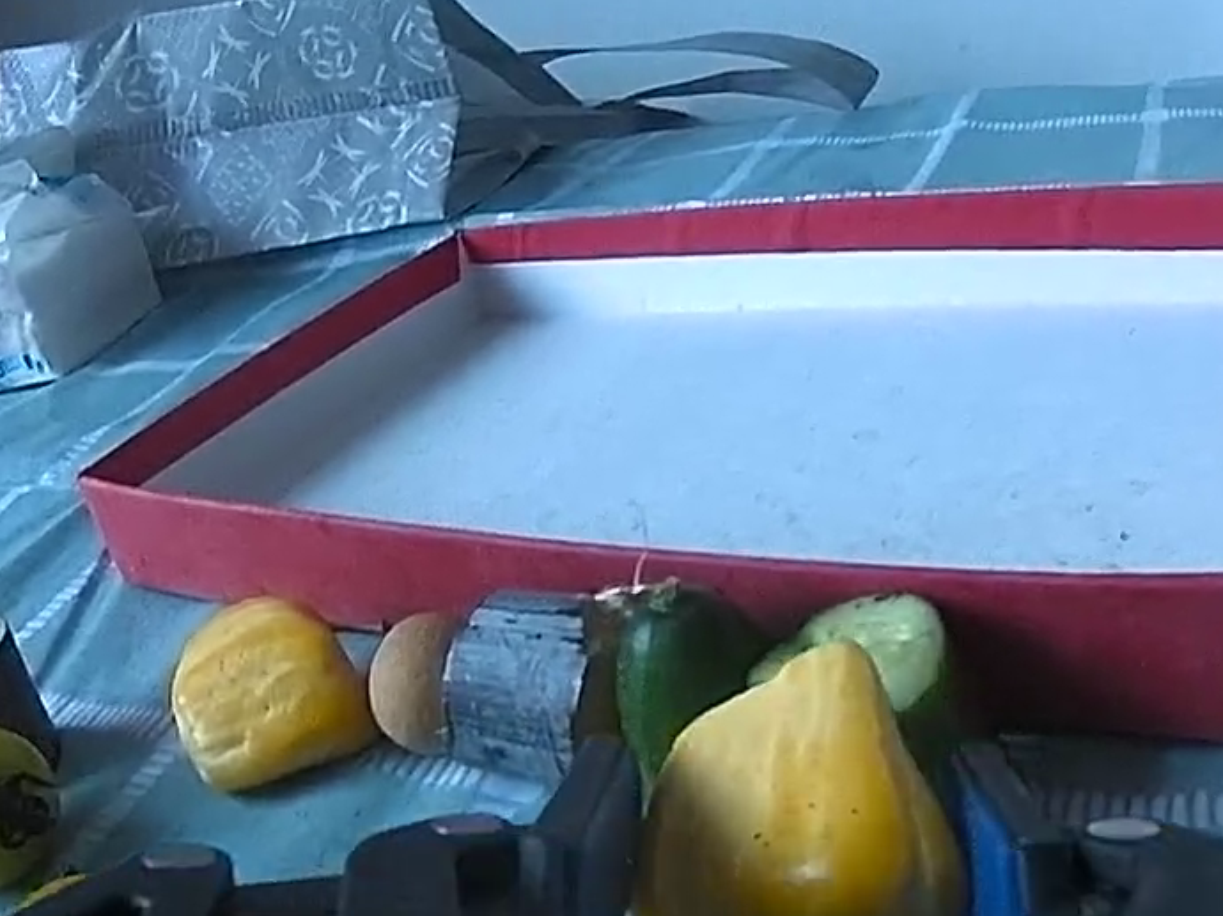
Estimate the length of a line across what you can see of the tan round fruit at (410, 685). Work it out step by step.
Real size ≈ 2.6 cm
Opposite edges: (403, 746), (419, 614)
Apparent size = sqrt((419 - 403)^2 + (746 - 614)^2) = 133 px
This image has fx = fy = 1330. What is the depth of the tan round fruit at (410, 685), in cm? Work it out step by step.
Distance = focal length * real size / apparent size = 1330 * 2.6 / 133 = 26.0 cm
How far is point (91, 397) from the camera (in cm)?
49.1
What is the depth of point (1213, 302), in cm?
35.5
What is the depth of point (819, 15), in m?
0.796
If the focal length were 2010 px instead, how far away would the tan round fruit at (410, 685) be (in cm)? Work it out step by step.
Distance = focal length * real size / apparent size = 2010 * 2.6 / 133 = 39.3 cm
